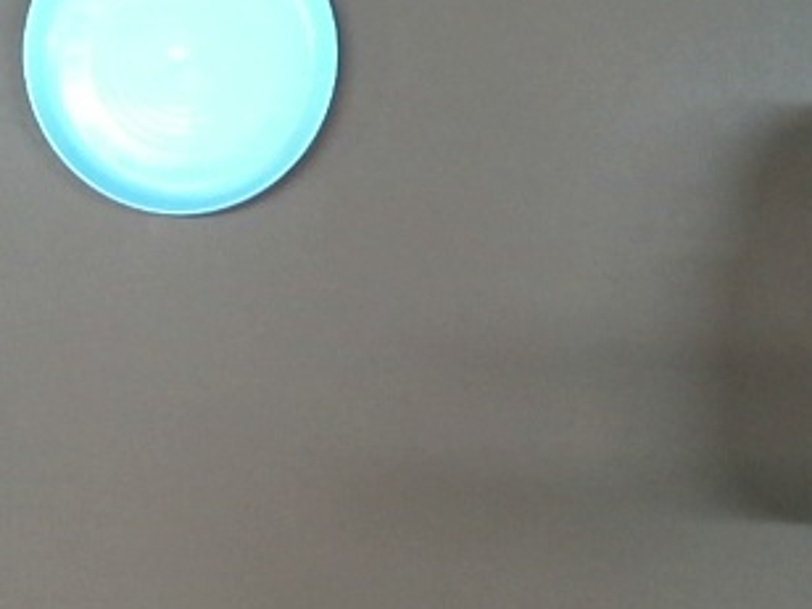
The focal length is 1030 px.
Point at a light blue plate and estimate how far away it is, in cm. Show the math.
Position in the image: (180, 27)
Endpoints: (25, 54), (336, 54)
Size in pixels = 336 − 25 = 311 px
Physical size ≈ 18.3 cm
Depth = focal length × physical size ÷ size in pixels = 1030 × 18.3 ÷ 311 = 60.6 cm
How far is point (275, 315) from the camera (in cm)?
63.3
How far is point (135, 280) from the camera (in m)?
0.63
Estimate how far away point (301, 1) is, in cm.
59.5
